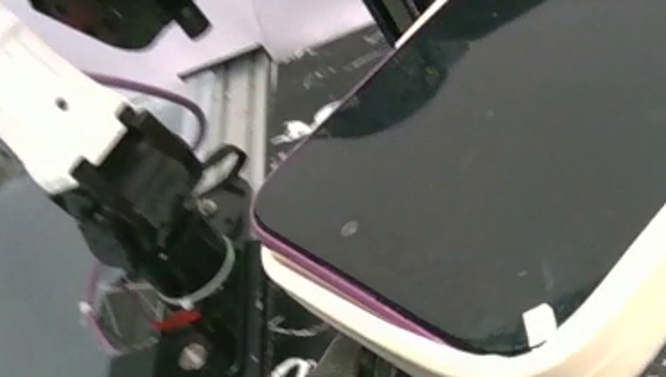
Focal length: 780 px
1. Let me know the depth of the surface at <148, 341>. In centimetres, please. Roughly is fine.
approximately 59 centimetres
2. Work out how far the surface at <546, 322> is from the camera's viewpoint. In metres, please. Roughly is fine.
approximately 0.08 metres
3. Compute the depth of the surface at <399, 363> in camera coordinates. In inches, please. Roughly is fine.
approximately 4 inches
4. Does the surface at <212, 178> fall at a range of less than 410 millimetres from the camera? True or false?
false
